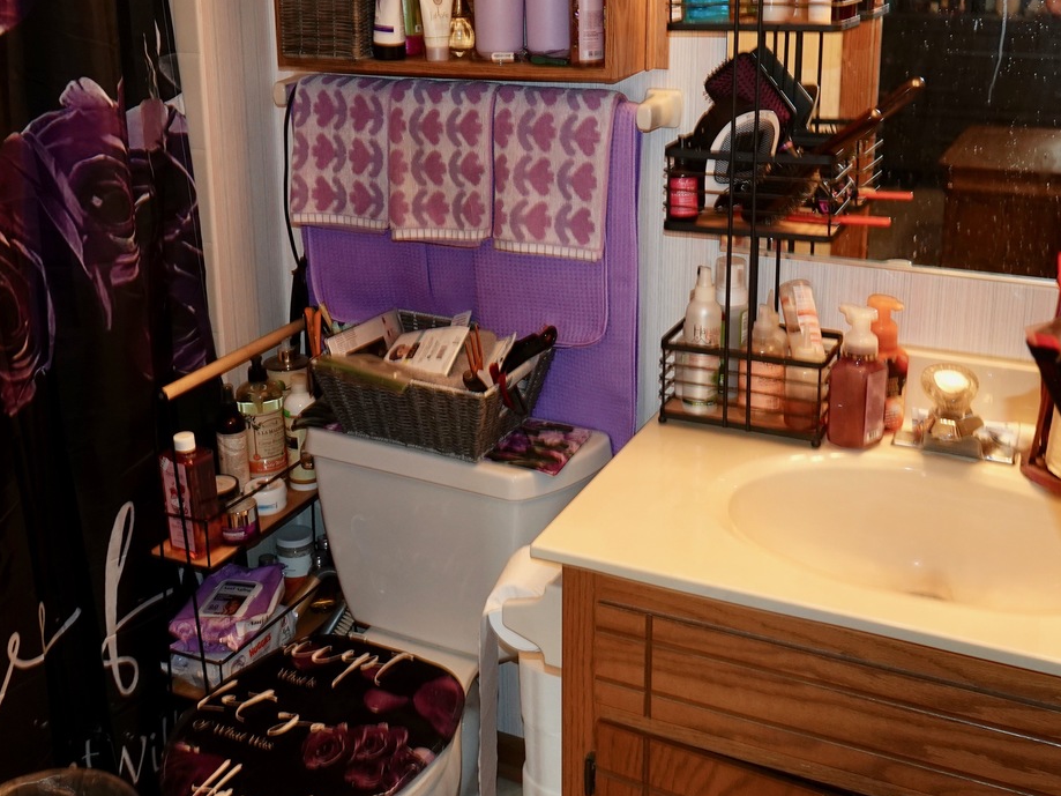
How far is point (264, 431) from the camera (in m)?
2.003
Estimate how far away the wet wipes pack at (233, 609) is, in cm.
198.6
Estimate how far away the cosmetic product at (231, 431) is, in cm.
200.1
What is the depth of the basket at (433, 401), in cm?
188.9
